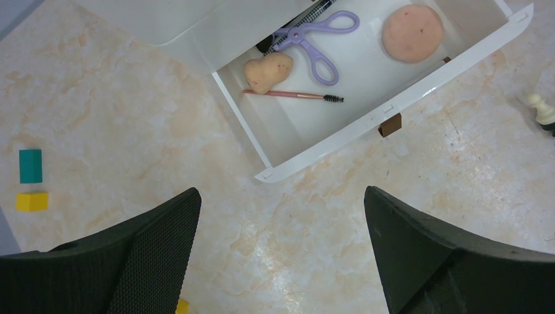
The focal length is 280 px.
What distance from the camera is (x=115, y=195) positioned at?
0.393 meters

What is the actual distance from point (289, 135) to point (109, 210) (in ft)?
0.914

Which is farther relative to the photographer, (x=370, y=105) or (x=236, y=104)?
(x=370, y=105)

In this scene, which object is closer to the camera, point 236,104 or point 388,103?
point 388,103

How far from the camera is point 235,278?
13.96 inches

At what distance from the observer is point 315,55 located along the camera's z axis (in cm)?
31.0

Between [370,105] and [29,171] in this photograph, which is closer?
[370,105]

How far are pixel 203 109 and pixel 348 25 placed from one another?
202 millimetres

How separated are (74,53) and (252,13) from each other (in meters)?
0.338

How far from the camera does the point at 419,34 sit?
11.35 inches

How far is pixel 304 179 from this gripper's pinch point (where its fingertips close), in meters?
0.190

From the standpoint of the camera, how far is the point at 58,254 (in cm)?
6.2

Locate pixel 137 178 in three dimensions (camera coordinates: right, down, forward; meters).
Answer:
(-0.199, 0.030, 0.385)

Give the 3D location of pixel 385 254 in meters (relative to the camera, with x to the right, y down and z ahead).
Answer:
(0.043, 0.041, 0.118)

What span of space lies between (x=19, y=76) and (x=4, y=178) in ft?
0.524

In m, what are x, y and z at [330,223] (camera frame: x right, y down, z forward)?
(0.056, 0.078, 0.330)

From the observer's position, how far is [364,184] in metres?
0.322

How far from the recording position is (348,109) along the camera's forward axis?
31.7 centimetres

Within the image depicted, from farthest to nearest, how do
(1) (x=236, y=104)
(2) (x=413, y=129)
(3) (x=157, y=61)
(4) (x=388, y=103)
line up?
(3) (x=157, y=61)
(2) (x=413, y=129)
(1) (x=236, y=104)
(4) (x=388, y=103)

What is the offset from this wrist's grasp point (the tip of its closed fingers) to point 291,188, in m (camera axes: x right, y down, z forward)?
(0.011, 0.019, 0.191)

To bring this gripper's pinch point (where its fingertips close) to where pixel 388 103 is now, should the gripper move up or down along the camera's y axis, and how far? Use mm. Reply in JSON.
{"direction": "up", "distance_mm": 66}

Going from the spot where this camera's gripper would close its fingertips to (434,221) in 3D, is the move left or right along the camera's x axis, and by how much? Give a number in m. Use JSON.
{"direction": "right", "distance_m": 0.052}

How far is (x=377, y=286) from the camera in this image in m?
0.319

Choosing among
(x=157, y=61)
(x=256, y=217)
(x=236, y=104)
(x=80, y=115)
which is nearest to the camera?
(x=236, y=104)

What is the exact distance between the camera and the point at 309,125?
32.6 centimetres

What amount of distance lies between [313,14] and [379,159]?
0.586 feet

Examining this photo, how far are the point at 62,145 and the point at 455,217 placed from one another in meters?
0.528
